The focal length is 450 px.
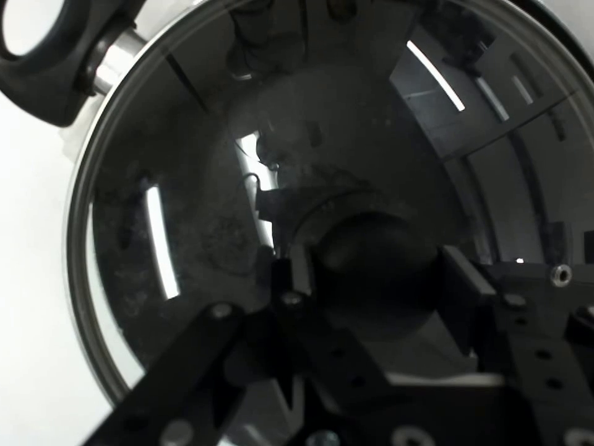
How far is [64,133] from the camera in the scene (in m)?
0.306

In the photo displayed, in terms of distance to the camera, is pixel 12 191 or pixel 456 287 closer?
pixel 456 287

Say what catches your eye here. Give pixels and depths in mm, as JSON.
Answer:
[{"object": "lid", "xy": [188, 155], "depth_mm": 204}]

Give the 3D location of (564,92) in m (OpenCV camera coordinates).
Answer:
(0.118, -0.057, 0.202)

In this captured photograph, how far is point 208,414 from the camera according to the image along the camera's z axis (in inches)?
3.83

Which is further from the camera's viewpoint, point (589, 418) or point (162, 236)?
point (162, 236)

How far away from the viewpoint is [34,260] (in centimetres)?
32.5

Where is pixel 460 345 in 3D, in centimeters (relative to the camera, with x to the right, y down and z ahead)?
(5.2, 3.9, 14.7)

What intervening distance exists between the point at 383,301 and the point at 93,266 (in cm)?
13.2

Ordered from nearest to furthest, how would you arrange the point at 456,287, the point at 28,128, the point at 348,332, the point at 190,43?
the point at 348,332 < the point at 456,287 < the point at 190,43 < the point at 28,128

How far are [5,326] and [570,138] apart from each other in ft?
1.248

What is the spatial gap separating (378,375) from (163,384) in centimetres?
4.3

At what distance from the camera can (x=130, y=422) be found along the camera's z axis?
3.24 inches

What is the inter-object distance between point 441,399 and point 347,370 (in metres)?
0.020

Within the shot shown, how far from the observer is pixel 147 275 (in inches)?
8.19

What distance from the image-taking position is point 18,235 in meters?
0.322

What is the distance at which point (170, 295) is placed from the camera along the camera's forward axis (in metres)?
0.209

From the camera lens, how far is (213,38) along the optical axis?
197 millimetres
